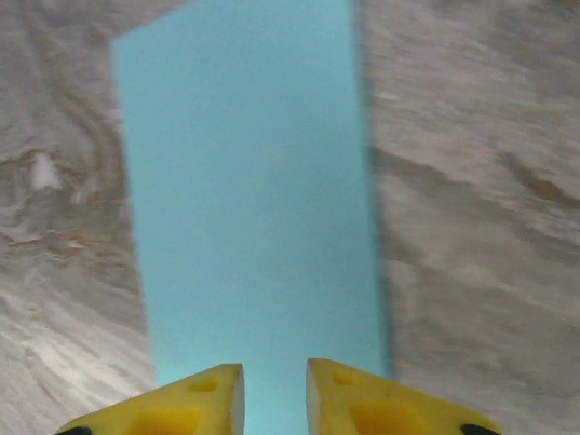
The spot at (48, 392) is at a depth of 0.211 meters.
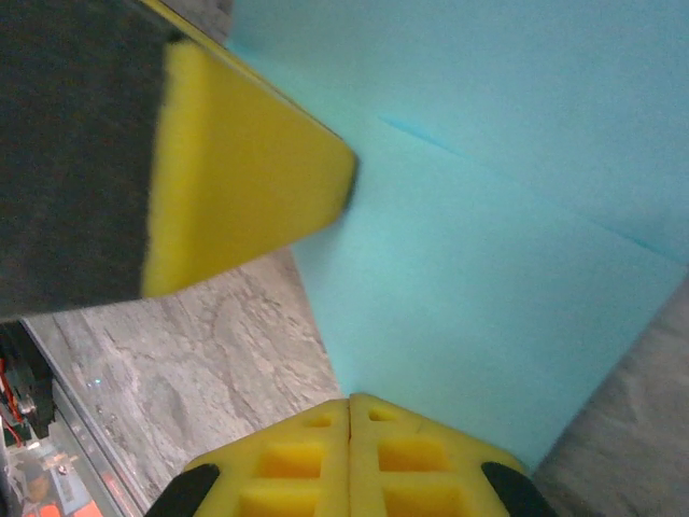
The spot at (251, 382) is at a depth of 0.123 meters.
